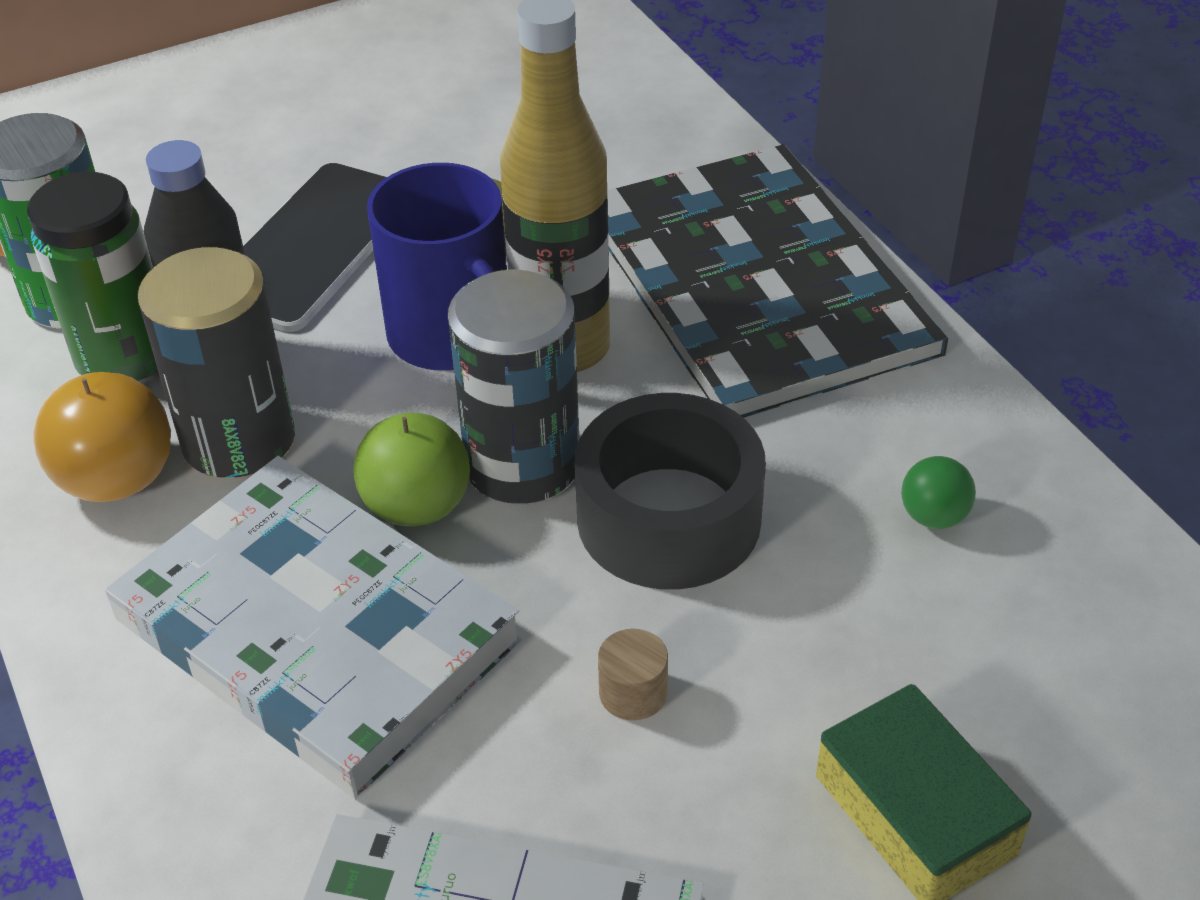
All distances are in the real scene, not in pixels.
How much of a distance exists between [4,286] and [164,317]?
0.266m

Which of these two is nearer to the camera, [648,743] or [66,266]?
[648,743]

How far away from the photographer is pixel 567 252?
92.7cm

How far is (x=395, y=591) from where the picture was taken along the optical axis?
844mm

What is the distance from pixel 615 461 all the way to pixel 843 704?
18.9 cm

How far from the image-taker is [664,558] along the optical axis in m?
0.856

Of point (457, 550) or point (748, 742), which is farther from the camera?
point (457, 550)

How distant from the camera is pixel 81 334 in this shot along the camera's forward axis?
3.147 feet

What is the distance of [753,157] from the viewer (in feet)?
3.674

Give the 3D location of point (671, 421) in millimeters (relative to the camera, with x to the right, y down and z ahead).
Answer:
(40, -16, 909)

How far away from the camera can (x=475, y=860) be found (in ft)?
2.456

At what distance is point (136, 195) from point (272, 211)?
0.099 metres

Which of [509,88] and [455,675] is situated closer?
[455,675]

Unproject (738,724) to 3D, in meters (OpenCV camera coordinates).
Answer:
(0.069, 0.136, 0.813)

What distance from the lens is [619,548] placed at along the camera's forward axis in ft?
2.830

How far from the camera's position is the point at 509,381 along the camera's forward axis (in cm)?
84.6

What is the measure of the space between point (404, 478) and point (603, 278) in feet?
0.597
